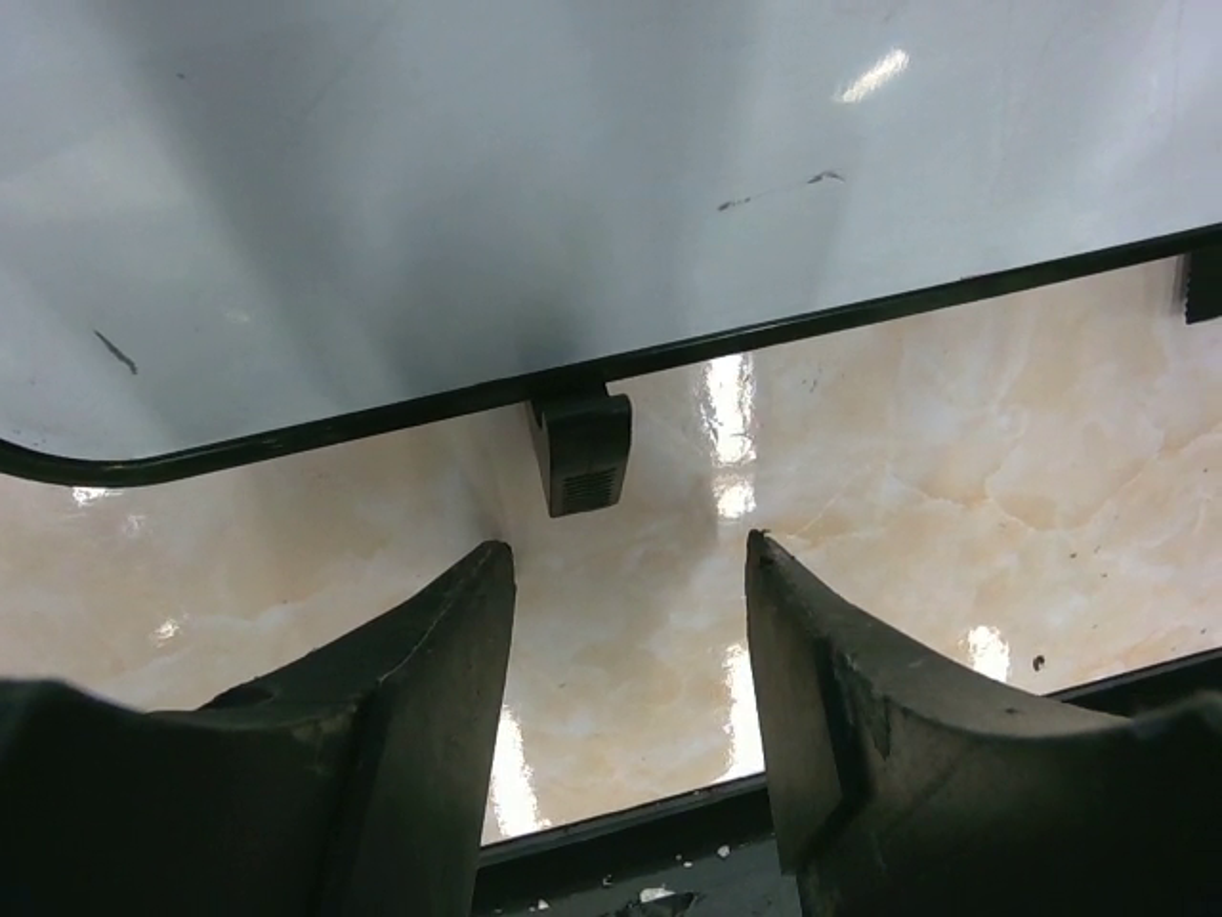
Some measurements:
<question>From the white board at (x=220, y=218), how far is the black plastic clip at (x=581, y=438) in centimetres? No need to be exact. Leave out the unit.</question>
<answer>7</answer>
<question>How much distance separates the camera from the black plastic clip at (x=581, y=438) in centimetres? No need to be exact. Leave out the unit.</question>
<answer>13</answer>
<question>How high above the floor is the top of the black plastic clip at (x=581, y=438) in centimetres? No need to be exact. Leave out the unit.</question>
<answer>2</answer>
